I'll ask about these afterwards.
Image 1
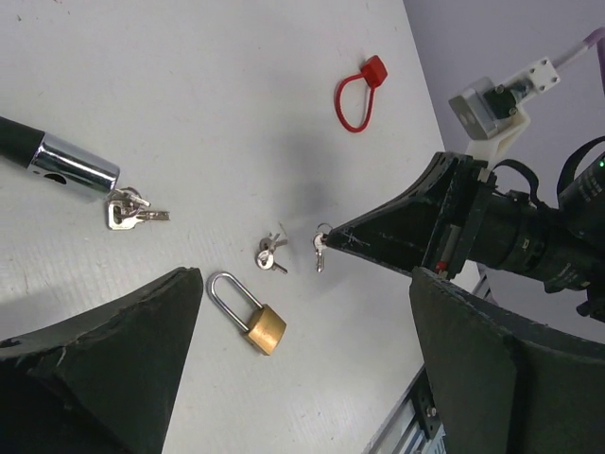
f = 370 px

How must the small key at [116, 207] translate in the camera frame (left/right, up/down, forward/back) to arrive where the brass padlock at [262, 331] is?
Right 3.2 inches, down 3.5 inches and forward 2.2 inches
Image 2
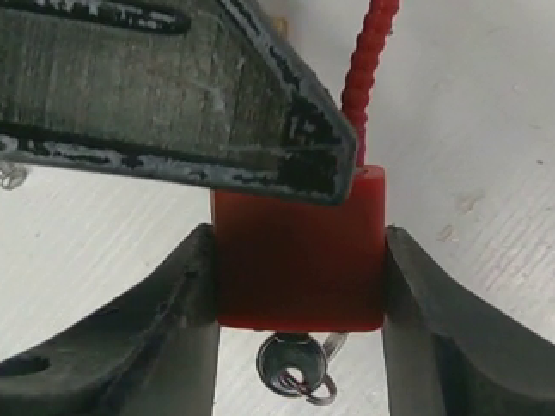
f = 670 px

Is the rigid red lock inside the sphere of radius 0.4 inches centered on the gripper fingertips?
No
